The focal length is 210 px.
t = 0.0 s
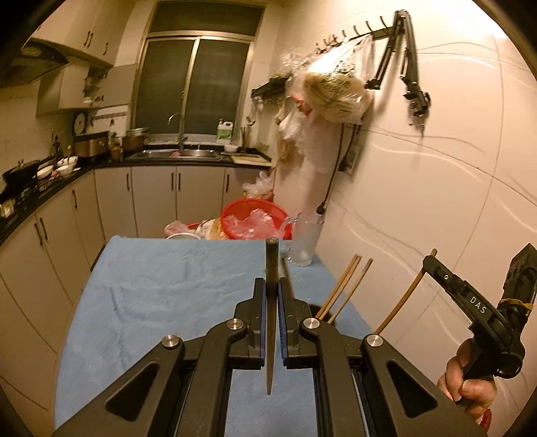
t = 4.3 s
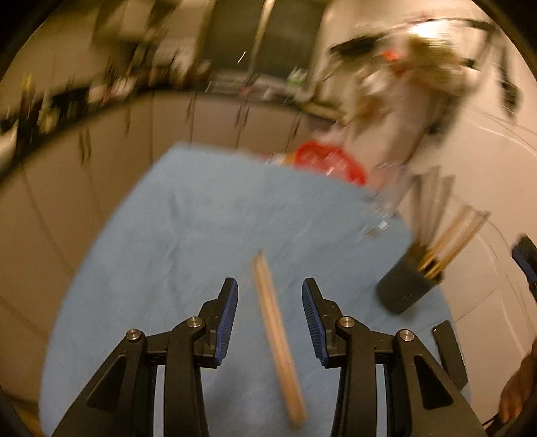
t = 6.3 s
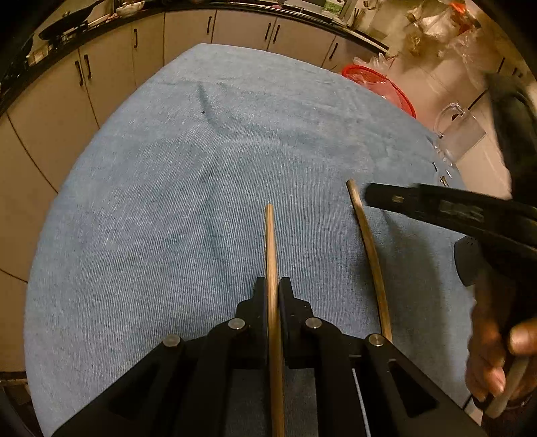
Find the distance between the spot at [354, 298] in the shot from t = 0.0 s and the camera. 25.5 inches.
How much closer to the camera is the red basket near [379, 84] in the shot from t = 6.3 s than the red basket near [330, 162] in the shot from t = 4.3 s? 12.2 inches.
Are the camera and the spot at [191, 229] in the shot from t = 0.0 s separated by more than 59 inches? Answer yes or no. No.
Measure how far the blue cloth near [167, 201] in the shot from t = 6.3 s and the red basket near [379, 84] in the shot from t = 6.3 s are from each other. 28.0 inches.
